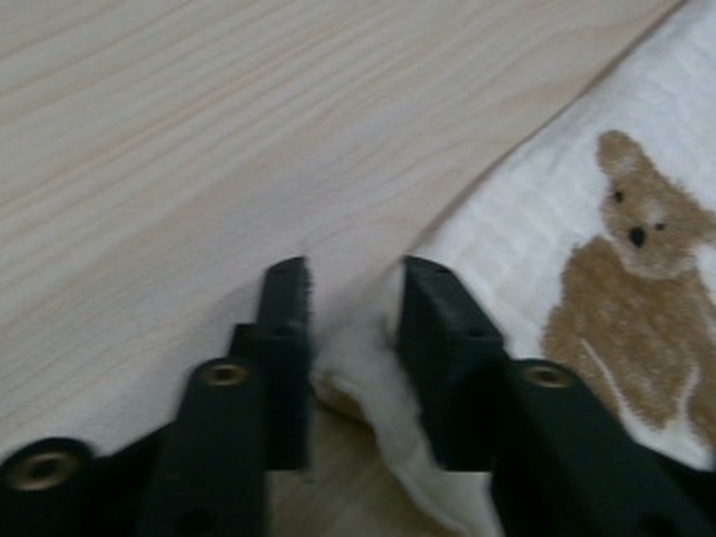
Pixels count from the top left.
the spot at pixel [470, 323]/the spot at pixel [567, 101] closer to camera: The spot at pixel [470, 323].
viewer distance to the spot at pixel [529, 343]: 100 millimeters.
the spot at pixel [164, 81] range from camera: 140 millimeters.
